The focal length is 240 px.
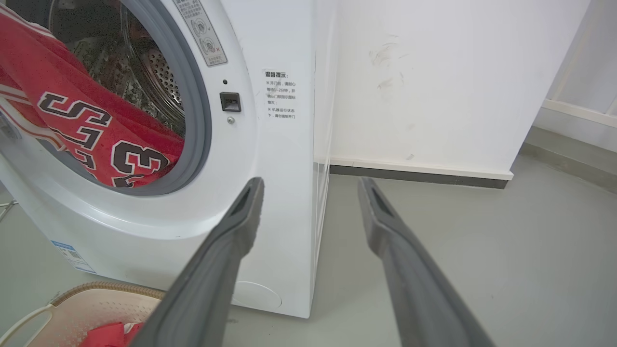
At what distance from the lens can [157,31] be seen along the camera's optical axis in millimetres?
242

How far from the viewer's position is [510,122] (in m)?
0.776

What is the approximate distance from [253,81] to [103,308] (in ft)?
1.793

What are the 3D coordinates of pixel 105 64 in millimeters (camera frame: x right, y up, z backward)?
(-478, 251, -545)

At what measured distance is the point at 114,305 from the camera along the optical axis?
1.464 ft

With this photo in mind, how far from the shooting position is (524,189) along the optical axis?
902 mm

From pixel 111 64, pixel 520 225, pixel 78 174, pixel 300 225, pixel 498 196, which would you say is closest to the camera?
pixel 300 225

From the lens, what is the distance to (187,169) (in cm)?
33.9

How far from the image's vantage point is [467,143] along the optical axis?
2.753 ft

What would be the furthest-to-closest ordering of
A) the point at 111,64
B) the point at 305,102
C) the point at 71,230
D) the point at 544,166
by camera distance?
the point at 544,166 > the point at 111,64 > the point at 71,230 > the point at 305,102

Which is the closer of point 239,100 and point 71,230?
point 239,100

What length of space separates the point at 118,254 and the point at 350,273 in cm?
53.4

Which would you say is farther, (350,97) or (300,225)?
(350,97)

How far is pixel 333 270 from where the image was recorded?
0.631m

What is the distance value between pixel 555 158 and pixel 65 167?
1.662 metres

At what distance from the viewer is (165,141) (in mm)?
333

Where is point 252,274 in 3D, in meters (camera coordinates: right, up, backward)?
(-0.100, -0.192, -0.434)

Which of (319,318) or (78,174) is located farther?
(319,318)

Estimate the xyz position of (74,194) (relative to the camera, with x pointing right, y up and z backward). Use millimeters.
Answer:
(-431, -45, -426)

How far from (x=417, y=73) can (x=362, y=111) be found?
0.670 feet

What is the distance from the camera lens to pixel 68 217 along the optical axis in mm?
439

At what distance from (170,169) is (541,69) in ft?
3.334

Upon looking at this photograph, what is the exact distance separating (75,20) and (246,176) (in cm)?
46.7
